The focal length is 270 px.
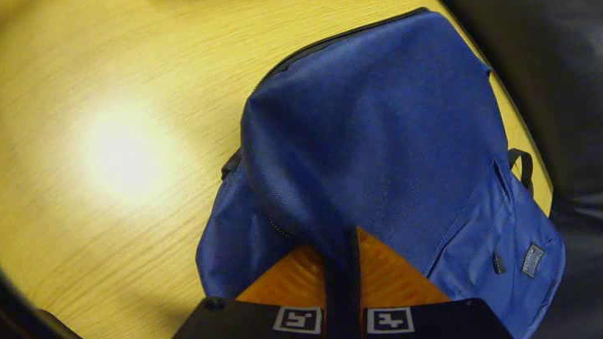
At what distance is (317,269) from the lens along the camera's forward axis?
0.357ft

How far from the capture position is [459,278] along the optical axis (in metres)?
0.192

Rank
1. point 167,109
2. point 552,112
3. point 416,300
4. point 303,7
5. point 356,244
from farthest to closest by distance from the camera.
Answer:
1. point 552,112
2. point 303,7
3. point 167,109
4. point 356,244
5. point 416,300

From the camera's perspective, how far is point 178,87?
6.55 inches

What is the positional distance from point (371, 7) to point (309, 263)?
0.308 meters

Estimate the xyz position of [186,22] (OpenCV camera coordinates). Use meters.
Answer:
(-0.101, -0.127, 0.170)

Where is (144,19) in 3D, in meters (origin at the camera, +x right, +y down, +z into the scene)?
(-0.136, -0.125, 0.155)

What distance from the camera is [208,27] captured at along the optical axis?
0.582 feet

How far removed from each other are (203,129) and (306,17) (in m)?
0.154

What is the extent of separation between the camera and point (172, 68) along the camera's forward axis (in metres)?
0.165

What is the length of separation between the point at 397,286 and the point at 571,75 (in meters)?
0.429

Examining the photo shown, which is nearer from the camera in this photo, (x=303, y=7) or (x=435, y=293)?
(x=435, y=293)

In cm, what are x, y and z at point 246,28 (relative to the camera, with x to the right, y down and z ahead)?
(-5.2, -13.0, 19.1)

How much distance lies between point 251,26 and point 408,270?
0.226 m

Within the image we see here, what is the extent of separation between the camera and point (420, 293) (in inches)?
3.30

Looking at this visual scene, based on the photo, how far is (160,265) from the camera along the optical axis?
14.7 cm

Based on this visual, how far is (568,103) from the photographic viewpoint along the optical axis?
0.248 metres

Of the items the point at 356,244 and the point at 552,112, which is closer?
the point at 356,244

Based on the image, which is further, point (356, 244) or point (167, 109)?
point (167, 109)

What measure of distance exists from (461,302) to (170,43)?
0.788ft

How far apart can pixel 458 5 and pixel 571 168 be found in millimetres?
423

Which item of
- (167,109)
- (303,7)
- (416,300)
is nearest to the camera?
(416,300)

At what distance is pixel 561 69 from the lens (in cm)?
22.2
